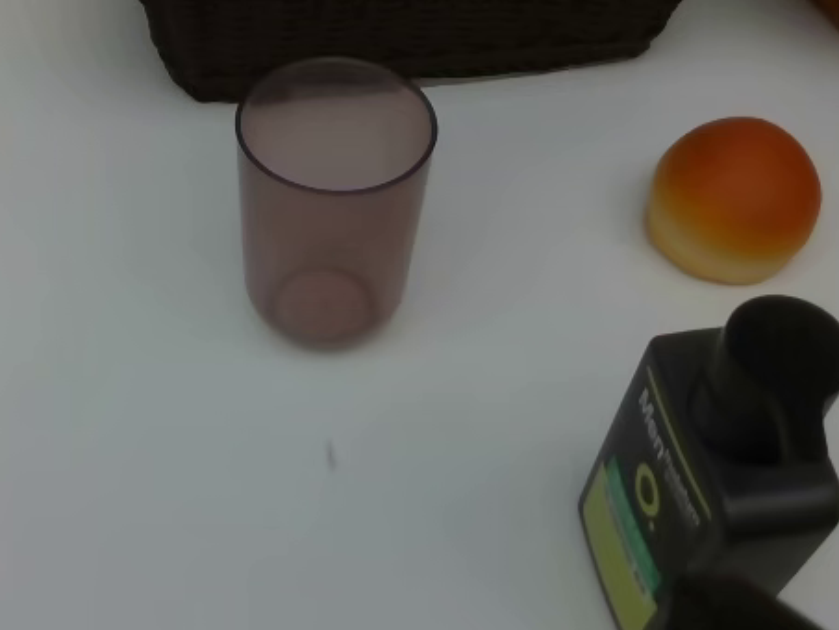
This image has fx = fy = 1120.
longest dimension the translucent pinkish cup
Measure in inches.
4.2

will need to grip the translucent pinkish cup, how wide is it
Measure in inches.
2.4

